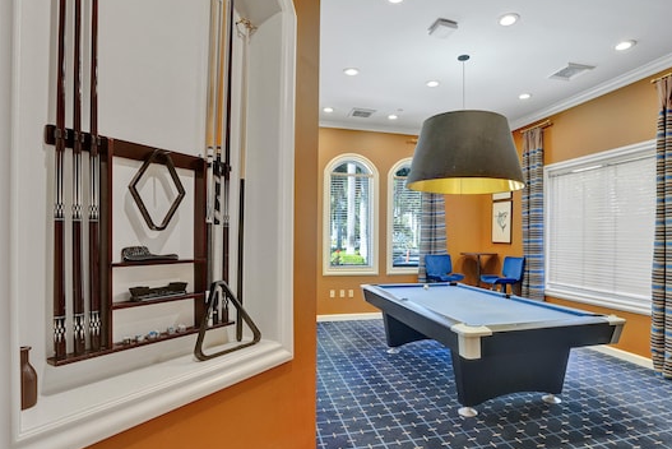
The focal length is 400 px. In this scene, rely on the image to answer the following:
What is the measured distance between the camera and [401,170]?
657cm

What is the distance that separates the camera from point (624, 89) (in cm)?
428

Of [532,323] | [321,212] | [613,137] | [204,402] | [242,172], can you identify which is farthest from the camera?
[321,212]

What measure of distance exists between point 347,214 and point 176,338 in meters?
4.95

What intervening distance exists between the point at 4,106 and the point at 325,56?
137 inches

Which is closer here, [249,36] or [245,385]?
[245,385]

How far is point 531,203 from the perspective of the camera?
5.42 metres

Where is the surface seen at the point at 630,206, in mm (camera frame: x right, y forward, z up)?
(3241, 4255, 201)

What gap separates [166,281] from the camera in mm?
1548

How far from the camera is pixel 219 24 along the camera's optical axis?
1731mm

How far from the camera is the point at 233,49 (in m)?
1.80

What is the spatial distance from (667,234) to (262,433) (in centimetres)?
400

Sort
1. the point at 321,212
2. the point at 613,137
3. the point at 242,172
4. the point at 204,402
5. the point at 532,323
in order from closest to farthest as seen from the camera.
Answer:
the point at 204,402 → the point at 242,172 → the point at 532,323 → the point at 613,137 → the point at 321,212

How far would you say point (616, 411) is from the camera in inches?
114

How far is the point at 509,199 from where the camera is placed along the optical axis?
602cm

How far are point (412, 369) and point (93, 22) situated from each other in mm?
3630

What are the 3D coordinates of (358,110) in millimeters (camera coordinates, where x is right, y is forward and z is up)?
(329, 5621, 1589)

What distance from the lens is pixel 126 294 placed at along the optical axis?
1412 mm

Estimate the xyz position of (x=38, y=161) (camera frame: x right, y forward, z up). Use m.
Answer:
(-0.84, 1.18, 0.18)

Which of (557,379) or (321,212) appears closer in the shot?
(557,379)

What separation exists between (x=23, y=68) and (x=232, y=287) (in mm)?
1016

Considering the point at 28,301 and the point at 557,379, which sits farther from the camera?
the point at 557,379

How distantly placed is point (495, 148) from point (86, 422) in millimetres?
2639
